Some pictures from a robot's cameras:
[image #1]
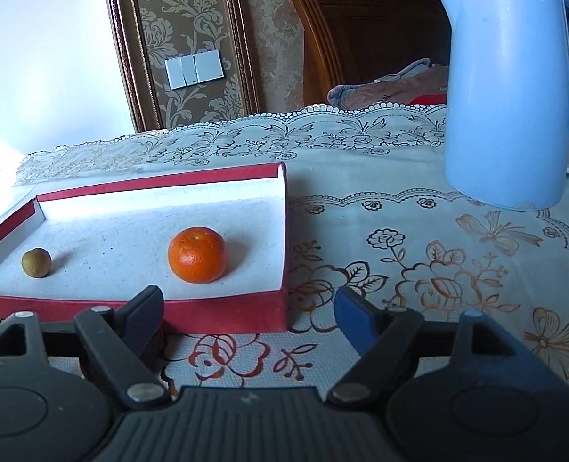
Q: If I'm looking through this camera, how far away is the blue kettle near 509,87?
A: 24.6 centimetres
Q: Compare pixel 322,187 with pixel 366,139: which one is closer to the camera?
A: Pixel 322,187
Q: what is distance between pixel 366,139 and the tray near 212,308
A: 37.4 centimetres
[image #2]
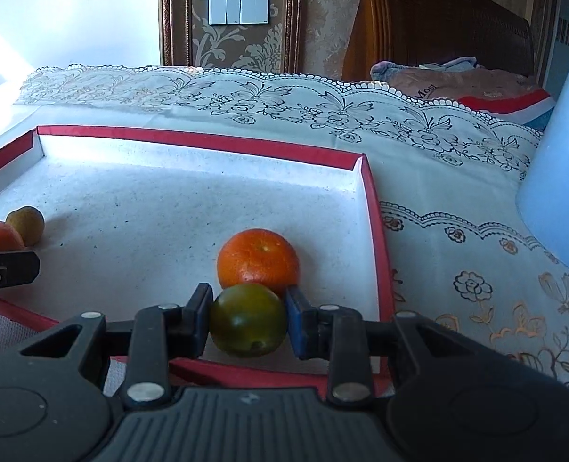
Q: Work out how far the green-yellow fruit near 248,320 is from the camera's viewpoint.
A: 12.2 centimetres
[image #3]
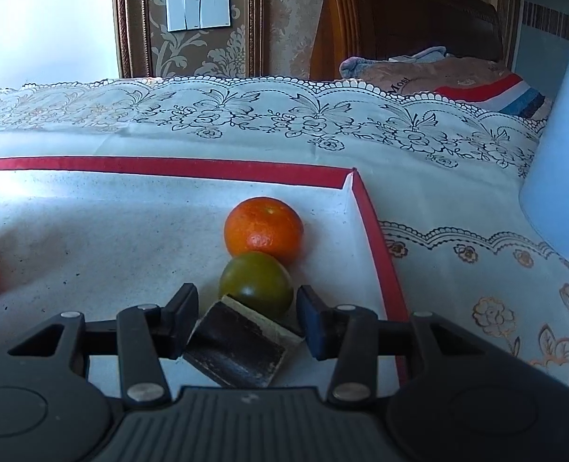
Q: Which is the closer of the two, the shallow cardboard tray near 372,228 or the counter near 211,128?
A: The shallow cardboard tray
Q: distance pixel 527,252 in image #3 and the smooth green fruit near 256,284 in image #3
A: 21.2 centimetres
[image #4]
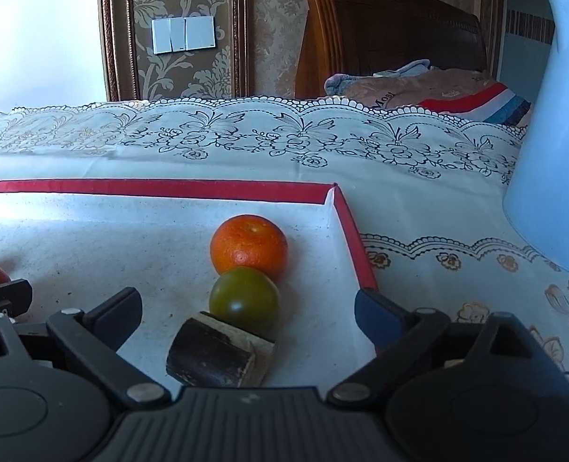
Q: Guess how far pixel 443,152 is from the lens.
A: 39.6 centimetres
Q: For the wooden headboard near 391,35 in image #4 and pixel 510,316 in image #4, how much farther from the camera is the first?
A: 112.6 centimetres
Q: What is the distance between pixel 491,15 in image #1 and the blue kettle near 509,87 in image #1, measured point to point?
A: 6.6 centimetres
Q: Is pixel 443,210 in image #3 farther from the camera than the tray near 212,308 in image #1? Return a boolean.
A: True
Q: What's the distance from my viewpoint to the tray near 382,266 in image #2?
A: 17.8 centimetres
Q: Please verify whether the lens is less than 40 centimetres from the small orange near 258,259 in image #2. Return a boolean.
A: True
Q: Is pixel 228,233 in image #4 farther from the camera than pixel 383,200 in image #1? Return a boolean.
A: False
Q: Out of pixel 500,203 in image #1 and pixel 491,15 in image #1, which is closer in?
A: Pixel 491,15 in image #1
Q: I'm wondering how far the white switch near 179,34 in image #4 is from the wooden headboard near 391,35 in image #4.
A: 88.1 centimetres
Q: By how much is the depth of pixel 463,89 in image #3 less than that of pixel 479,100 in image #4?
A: 22.1 centimetres
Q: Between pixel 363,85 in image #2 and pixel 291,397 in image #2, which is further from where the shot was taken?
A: Pixel 363,85 in image #2
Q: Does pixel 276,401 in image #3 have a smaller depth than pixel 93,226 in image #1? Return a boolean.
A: True
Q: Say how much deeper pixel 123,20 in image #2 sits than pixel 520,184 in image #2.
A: 34.1 centimetres
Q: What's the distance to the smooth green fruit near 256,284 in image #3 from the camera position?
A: 14.2 centimetres
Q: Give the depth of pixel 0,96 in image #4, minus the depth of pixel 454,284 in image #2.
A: 37.3 centimetres
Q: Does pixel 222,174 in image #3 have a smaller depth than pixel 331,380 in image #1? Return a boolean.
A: False
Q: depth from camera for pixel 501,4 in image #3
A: 181.3 centimetres
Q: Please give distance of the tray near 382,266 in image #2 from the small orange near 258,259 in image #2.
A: 6.4 centimetres
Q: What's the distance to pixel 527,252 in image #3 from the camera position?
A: 22.1 centimetres
